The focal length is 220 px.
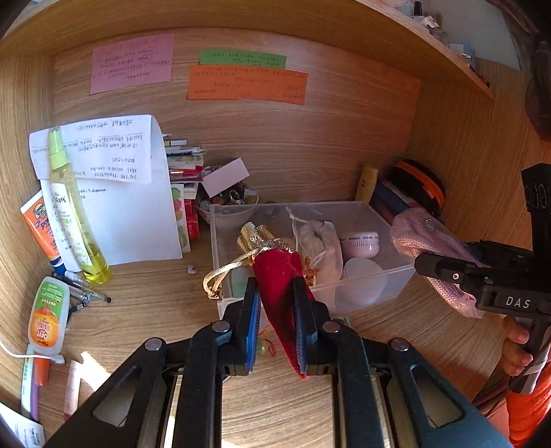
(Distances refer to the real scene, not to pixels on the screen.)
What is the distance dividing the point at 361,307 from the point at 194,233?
26.4cm

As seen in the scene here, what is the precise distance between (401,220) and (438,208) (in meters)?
0.341

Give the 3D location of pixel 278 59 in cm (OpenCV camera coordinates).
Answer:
(0.5, -28.3, 30.9)

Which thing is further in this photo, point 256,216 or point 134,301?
point 256,216

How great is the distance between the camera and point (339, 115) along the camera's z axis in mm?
408

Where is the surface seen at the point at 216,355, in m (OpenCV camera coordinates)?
(-0.019, 0.042, 0.061)

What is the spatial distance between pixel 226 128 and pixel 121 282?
29.9cm

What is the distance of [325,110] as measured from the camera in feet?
1.289

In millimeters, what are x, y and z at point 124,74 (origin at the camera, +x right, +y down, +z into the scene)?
(-241, -239, 235)

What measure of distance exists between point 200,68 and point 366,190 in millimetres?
420

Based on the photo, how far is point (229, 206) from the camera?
30.3cm

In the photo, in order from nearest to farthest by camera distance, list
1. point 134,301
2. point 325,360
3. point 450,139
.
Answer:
1. point 325,360
2. point 134,301
3. point 450,139

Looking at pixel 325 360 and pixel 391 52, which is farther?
pixel 391 52

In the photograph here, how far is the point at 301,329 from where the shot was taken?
0.245ft

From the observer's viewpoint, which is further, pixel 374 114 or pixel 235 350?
pixel 374 114

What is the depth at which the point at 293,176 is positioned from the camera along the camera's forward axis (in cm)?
45.4

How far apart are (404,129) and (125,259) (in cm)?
66.1

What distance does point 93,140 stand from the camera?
161 mm

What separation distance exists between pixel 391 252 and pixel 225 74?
386mm

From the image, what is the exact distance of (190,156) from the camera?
280 millimetres

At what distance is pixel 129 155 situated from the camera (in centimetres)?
17.6

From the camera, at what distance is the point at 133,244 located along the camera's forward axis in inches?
10.79

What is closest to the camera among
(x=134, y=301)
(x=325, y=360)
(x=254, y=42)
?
(x=325, y=360)
